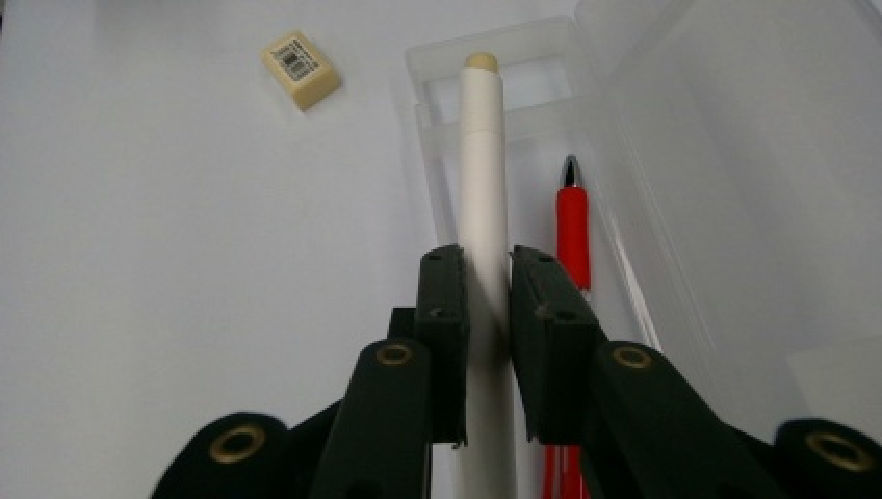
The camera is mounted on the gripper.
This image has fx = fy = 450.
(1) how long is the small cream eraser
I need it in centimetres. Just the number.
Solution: 3.4
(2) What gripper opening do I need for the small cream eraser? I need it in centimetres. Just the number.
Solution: 2.3
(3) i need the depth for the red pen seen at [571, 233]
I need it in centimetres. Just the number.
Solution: 15.8
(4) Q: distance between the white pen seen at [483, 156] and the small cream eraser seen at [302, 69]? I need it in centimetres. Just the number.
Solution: 13.8
